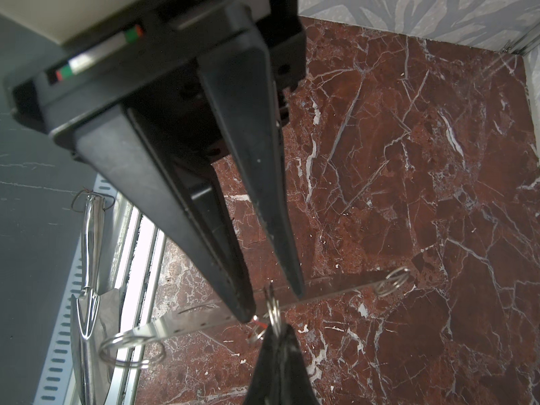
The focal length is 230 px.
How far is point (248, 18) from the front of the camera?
7.0 centimetres

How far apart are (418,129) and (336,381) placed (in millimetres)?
454

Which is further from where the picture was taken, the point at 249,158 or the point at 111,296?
the point at 111,296

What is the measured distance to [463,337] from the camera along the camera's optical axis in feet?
1.223

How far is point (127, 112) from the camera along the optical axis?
69mm

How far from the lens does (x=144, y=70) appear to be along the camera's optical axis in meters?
0.068

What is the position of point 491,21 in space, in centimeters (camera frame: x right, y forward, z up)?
(50.6, 50.8, 38.7)

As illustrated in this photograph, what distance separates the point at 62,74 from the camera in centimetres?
7.2

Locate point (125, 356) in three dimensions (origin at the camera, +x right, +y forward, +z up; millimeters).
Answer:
(-212, 340, -212)

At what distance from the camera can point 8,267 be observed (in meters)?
0.358

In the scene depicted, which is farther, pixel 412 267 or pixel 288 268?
pixel 412 267

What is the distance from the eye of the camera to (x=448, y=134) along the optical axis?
1.486 feet

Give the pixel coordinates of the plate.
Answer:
(189, 321)

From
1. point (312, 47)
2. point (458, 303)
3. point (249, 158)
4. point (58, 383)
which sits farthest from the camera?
point (312, 47)

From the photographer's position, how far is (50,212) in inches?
14.88

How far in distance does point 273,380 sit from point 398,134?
49.1 centimetres

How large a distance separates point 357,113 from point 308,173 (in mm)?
158

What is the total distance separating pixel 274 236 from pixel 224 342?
13.57 inches
